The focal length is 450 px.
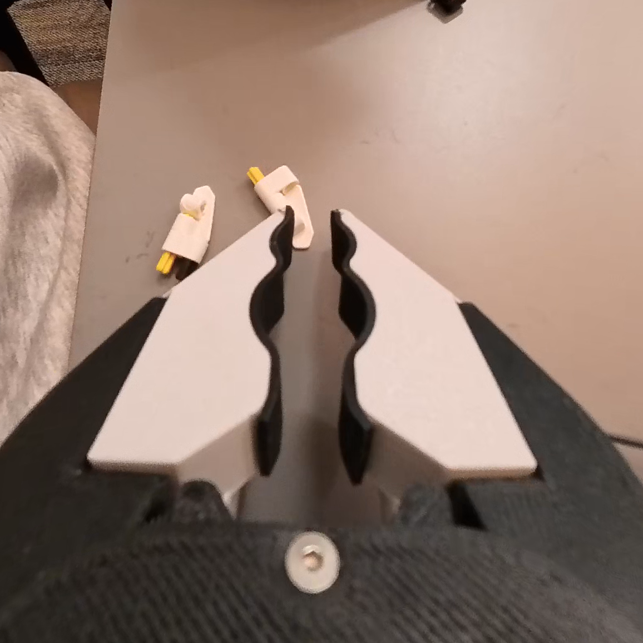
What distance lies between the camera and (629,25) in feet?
0.536

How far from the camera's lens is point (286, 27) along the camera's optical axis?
178mm

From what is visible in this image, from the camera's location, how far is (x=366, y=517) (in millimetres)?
145

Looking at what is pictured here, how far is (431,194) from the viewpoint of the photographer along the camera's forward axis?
0.524ft

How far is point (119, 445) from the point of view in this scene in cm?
6.9

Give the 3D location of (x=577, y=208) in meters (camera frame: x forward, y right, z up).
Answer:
(0.154, 0.090, 0.041)

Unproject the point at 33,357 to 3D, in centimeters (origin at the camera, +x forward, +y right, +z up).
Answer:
(16.3, -10.3, -1.1)

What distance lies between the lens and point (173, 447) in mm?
69

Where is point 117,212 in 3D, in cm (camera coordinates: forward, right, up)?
(17.0, -8.0, 4.5)

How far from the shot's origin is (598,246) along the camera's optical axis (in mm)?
152

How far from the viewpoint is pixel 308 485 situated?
148 mm

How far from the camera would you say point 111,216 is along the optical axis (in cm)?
17.0
